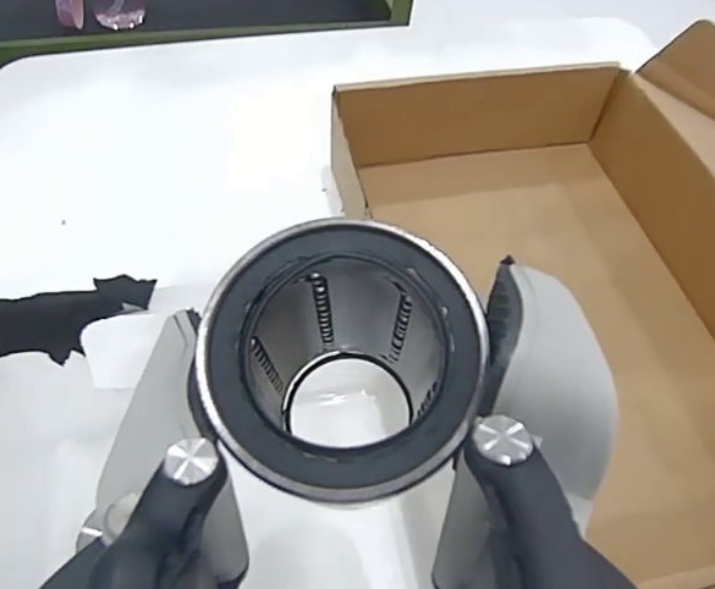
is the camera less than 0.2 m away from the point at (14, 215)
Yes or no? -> No.
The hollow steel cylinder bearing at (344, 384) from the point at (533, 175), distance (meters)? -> 0.223 m.
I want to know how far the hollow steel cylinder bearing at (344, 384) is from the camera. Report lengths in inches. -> 12.6 in.
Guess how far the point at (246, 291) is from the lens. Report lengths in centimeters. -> 11.3 cm.
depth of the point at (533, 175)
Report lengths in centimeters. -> 43.0 cm.
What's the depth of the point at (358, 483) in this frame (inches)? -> 3.9 in.
